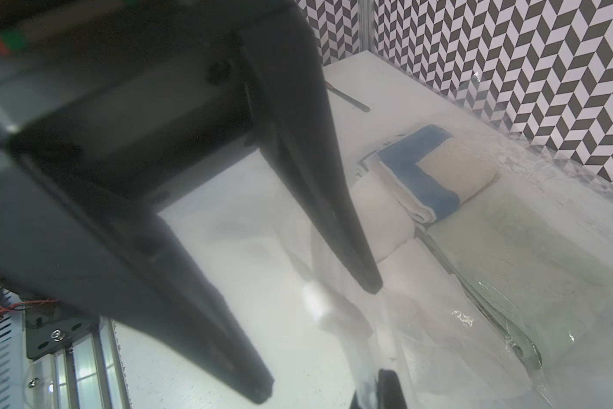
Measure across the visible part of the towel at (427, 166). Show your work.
Actual size ≈ 16.9 cm
Edge pixels: (399, 139), (464, 201)
Size in the image = √((464 - 399)² + (201 - 139)²) = 90 px
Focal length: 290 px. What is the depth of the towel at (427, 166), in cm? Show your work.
Distance from the camera = focal length · actual size / size in the image = 290 · 16.9 / 90 = 54.5 cm
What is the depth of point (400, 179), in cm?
49.7
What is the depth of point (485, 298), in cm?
37.2
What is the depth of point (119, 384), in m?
0.324
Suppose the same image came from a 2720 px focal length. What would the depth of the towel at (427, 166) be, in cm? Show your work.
Distance from the camera = focal length · actual size / size in the image = 2720 · 16.9 / 90 = 510.8 cm
